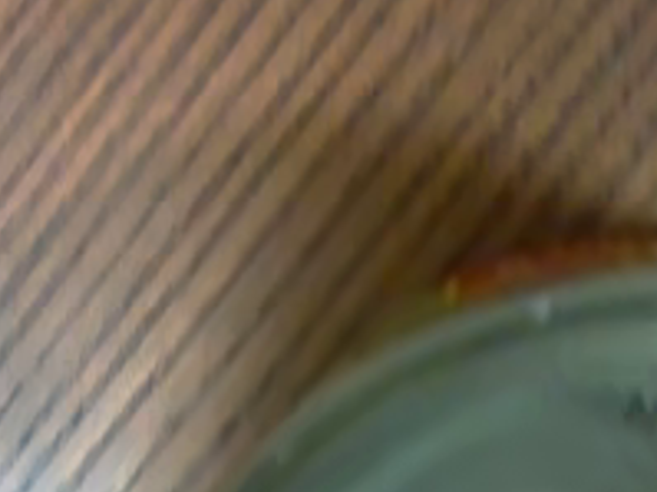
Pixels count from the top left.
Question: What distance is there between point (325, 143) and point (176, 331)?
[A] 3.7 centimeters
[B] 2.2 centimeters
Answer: [B] 2.2 centimeters

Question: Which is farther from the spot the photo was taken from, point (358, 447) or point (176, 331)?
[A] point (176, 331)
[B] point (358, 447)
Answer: [A] point (176, 331)

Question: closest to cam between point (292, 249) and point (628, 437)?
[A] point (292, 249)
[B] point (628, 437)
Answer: [B] point (628, 437)

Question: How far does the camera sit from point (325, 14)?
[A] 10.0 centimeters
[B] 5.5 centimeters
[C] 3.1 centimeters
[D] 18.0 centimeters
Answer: [A] 10.0 centimeters

